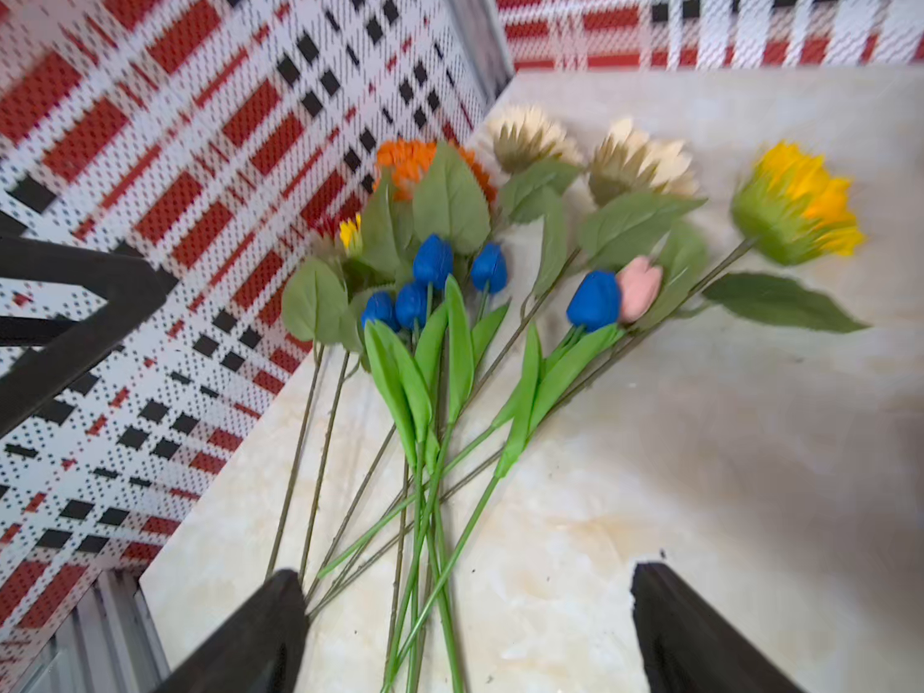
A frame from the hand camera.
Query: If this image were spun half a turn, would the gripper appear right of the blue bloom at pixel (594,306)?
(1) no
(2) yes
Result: 2
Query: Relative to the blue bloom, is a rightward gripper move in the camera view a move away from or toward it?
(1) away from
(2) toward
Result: 2
